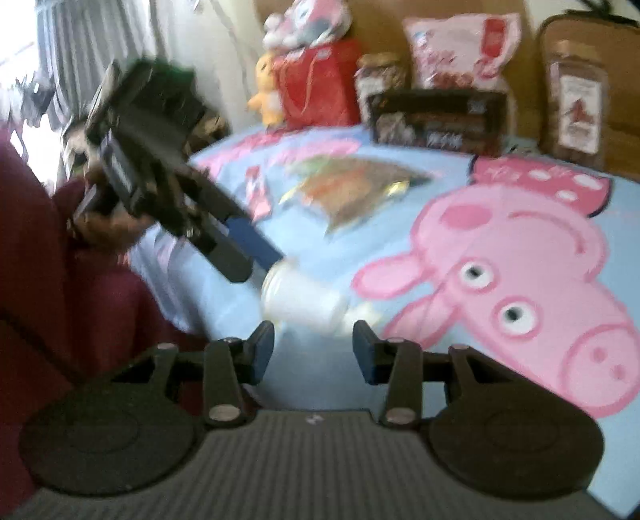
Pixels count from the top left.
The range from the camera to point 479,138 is 31.6 centimetres.
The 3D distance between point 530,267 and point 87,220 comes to 32.5 centimetres.
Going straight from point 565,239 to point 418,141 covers 26.2 centimetres.
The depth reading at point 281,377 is 16.7 centimetres.
